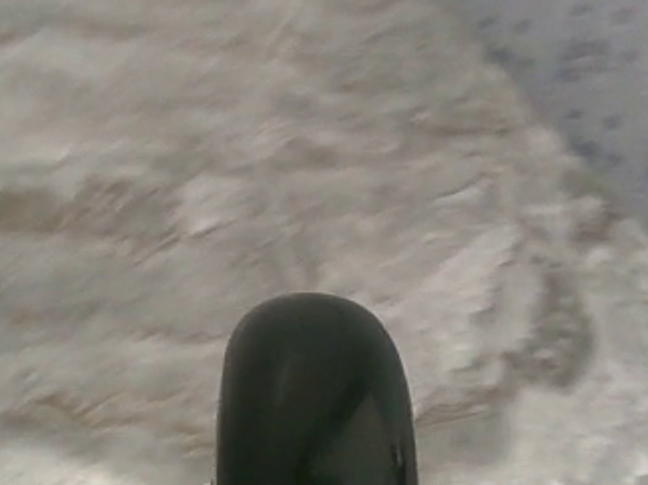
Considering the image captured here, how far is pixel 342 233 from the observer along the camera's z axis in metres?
0.433

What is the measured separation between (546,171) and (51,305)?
40.4 cm

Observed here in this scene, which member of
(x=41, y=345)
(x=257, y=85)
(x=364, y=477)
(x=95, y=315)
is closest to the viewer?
(x=364, y=477)

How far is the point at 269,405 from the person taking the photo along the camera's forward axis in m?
0.072

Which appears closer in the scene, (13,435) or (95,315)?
(13,435)

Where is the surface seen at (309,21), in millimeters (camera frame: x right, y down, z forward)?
(-10, -153, 553)

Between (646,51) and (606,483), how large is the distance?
0.382 m

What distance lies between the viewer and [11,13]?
404mm

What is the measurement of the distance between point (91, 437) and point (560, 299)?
32.2 cm

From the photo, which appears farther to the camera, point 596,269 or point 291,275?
point 596,269

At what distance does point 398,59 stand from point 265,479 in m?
0.542

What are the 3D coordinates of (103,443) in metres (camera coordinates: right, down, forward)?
(-0.083, 0.076, 0.289)

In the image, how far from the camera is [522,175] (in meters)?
0.575

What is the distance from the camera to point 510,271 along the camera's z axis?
0.493 m

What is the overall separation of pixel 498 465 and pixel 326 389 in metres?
0.340

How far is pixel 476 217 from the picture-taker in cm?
51.0

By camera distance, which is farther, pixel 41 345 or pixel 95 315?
pixel 95 315

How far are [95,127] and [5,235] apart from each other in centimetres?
8.6

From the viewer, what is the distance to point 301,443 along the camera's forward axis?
0.070m

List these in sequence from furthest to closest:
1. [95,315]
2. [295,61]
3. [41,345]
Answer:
[295,61] → [95,315] → [41,345]

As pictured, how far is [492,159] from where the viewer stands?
0.566 m

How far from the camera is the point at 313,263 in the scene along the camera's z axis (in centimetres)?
40.8

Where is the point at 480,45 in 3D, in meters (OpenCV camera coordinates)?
(0.144, -0.182, 0.739)
